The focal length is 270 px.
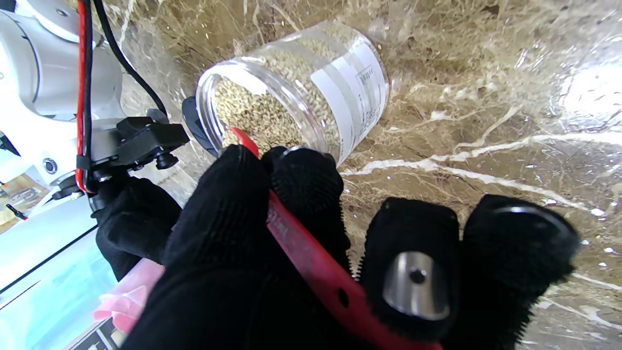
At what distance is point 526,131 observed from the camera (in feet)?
0.492

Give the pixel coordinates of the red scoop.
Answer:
[311,262]

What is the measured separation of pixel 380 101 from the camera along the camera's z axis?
16.4 cm

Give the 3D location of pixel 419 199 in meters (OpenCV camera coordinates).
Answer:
(0.088, 0.017, 0.222)

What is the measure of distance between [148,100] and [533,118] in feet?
1.493

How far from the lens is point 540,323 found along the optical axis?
238 millimetres

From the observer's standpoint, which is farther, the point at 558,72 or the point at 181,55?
the point at 181,55

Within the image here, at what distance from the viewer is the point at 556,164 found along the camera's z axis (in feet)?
0.497

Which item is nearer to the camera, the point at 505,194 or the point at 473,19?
the point at 473,19

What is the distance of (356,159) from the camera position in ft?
0.764

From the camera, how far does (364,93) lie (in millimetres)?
146

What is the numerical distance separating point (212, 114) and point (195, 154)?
0.945ft

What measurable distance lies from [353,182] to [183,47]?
0.728 ft

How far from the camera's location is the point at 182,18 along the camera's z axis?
0.248 m

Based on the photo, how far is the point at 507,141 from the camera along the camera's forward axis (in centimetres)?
15.8

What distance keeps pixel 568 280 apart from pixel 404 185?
13.7 centimetres

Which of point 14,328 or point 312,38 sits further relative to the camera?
point 14,328

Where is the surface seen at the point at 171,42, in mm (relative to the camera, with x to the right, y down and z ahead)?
(-152, -144, 279)
